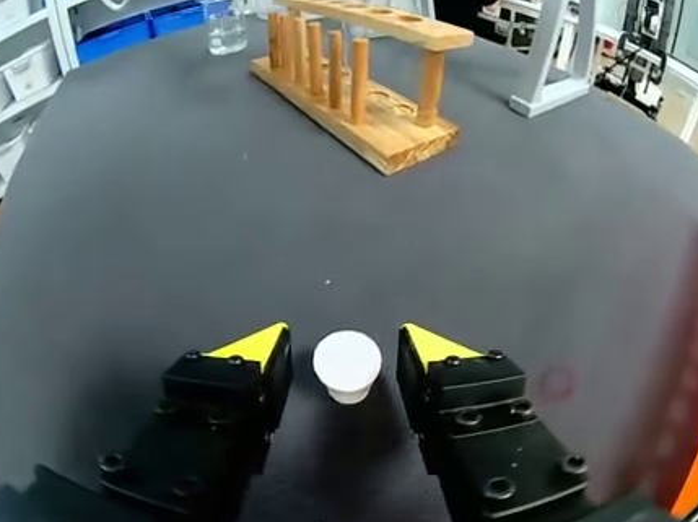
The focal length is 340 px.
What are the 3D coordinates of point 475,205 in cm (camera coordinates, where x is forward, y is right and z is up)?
(18.9, 7.4, 3.1)

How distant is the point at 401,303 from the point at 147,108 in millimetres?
322

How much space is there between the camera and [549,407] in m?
0.113

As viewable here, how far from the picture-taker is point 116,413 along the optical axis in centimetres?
11.0

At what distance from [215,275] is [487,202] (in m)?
0.156

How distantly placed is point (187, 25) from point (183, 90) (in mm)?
1522

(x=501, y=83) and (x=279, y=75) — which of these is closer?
(x=279, y=75)

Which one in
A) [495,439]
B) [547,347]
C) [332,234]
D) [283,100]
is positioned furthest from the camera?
[283,100]

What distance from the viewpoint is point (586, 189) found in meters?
0.198

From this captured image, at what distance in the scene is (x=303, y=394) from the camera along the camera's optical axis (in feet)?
0.406

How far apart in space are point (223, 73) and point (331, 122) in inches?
8.11

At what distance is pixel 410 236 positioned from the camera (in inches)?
6.88

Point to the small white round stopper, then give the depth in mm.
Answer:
(347, 366), 105 mm

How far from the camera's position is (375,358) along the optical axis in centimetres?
10.6

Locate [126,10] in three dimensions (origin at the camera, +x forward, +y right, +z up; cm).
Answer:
(139.0, -144.9, 151.3)

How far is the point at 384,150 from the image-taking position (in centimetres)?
20.1

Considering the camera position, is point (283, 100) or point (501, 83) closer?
point (283, 100)

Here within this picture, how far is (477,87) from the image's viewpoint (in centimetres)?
30.6
